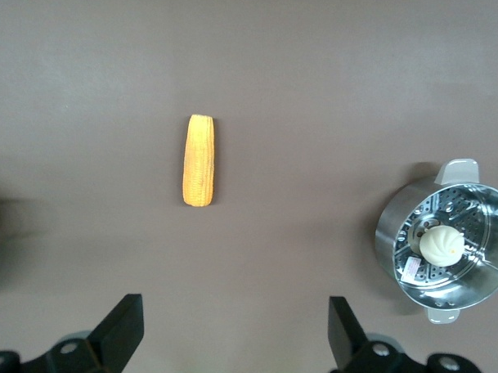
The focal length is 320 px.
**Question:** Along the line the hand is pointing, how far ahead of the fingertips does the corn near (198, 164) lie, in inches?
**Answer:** Around 14 inches.

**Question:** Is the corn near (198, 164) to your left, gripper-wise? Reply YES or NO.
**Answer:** YES.

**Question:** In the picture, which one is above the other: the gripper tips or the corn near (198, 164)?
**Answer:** The corn near (198, 164).

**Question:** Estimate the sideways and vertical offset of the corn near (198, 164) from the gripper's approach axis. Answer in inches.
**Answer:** Left by 3 inches, then up by 2 inches.

